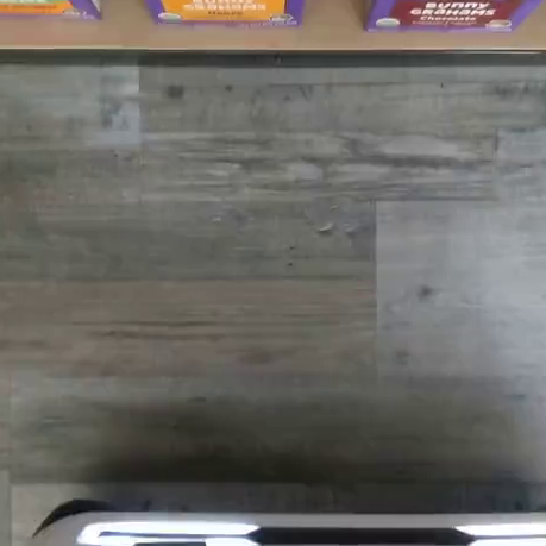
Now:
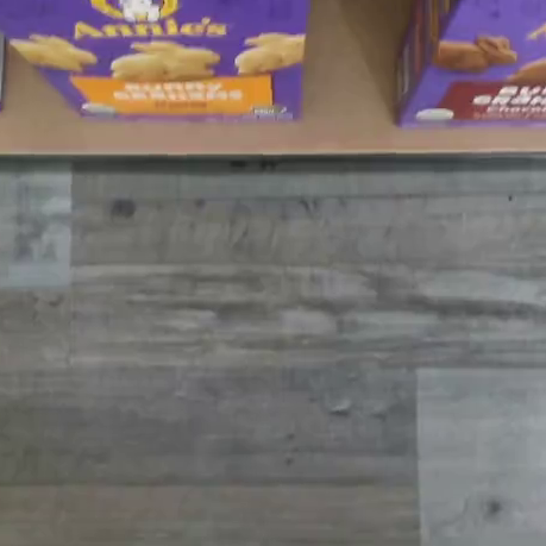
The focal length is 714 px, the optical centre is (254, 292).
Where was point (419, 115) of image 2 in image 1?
[378, 23]
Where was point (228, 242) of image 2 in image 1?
[249, 115]
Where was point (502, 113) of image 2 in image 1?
[430, 21]
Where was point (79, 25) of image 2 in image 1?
out of view
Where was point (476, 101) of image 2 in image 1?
[412, 12]
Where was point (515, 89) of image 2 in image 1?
[435, 4]
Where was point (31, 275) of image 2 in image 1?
[112, 138]
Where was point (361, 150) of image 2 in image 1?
[341, 47]
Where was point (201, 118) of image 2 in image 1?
[236, 23]
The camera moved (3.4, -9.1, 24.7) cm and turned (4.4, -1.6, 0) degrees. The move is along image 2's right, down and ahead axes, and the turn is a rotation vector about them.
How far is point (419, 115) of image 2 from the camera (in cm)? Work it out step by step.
Same point in image 1: (378, 23)
Lens distortion: small
Without the rotation = (378, 23) rotated by (-4.4, 1.6, 0) degrees = (395, 83)
Shift in y = 83 - 115 = -32 px
Pixels from centre = 83 - 292 = -209 px
Depth = (focal length × move down - pixels from centre × move ahead) / shift = (714 × (-9.1) - (-209) × 24.7) / (-32) = (-6497.4 - (-5162.3)) / (-32) = -1335.1 / (-32) = 41.7 cm
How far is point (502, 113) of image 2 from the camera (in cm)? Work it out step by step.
Same point in image 1: (430, 21)
Lens distortion: small
Without the rotation = (430, 21) rotated by (-4.4, 1.6, 0) degrees = (446, 80)
Shift in x = 446 - 502 = -56 px
Pixels from centre = 446 - 254 = 192 px
Depth = (focal length × move right - pixels from centre × move ahead) / shift = (714 × 3.4 - 192 × 24.7) / (-56) = (2427.6 - 4742.4) / (-56) = -2314.8 / (-56) = 41.3 cm
